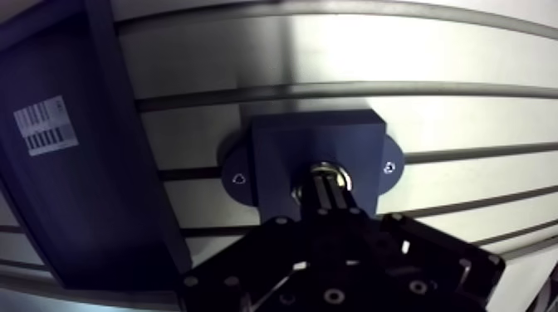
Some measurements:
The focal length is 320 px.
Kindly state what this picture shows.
The picture shows a black gripper positioned at a metallic ring on a dark blue block, which sits on a grooved metal surface beside a dark blue bin.

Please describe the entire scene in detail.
A black robotic gripper reaches from the bottom of the view towards a dark blue, square block with rounded tabs on its left and right sides, and a shiny metallic ring is visible around the fingertips. The block rests on a silver-coloured metal surface crossed by long parallel grooves. To the left is a dark blue tray or bin bearing a white label with dark markings.

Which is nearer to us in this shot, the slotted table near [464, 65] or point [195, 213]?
slotted table near [464, 65]

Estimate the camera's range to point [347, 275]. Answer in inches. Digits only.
3.7

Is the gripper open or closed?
Nearly or fully closed

